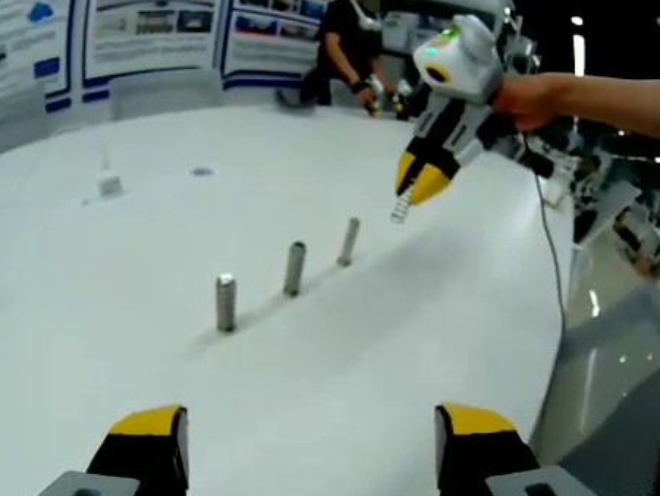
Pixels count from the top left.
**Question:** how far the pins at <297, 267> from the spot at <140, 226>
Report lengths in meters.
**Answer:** 0.223 meters.

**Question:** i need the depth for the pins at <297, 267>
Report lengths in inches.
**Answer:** 11.1 inches.

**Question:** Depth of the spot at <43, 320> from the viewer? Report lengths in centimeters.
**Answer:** 19.2 centimeters.

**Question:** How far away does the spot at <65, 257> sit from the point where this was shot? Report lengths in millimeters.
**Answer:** 263 millimeters.

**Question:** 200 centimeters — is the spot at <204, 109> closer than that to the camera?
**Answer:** Yes.

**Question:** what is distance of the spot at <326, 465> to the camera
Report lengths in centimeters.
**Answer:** 17.0 centimeters.

